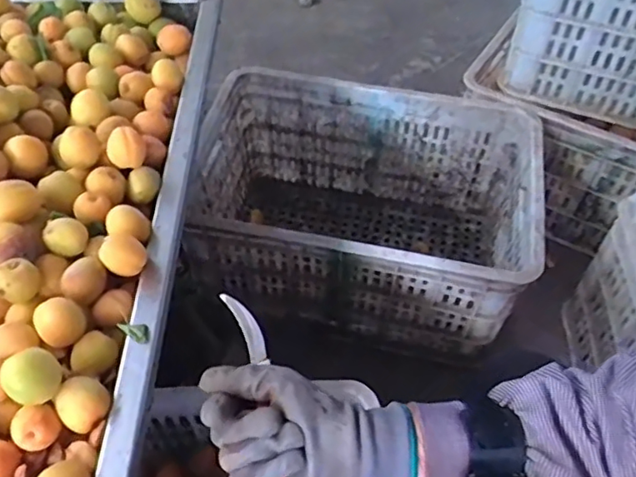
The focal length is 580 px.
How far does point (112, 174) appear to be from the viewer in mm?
584

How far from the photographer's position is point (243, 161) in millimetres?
1143

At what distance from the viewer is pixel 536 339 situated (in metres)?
0.999

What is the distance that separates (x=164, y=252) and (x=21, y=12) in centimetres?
46.6

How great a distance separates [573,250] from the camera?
113.3 centimetres

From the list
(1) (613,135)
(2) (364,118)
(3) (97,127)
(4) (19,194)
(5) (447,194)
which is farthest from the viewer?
(5) (447,194)

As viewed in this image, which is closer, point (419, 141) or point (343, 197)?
point (419, 141)

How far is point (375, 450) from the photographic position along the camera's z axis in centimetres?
37.0

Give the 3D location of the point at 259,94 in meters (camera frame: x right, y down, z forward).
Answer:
(-0.106, -0.263, 1.055)

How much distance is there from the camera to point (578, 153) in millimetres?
972

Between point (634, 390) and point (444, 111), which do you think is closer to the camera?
point (634, 390)

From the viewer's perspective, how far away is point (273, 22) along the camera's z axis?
1.422 m

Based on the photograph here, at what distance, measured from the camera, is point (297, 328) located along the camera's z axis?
99.6 centimetres

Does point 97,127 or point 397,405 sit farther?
point 97,127

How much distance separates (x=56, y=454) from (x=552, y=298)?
0.840 m

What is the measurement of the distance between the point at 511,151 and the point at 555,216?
0.614 feet

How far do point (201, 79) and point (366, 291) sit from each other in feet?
1.287

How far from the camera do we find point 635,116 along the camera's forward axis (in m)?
0.914

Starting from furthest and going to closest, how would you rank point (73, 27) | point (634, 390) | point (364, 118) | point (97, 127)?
point (364, 118), point (73, 27), point (97, 127), point (634, 390)

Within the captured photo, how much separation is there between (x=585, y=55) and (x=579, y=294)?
0.386 meters

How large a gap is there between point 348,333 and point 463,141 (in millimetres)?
395

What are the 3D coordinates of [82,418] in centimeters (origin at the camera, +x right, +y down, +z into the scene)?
(-18.1, 13.8, 44.0)

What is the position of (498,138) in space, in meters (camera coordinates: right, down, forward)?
(0.306, -0.169, 0.984)
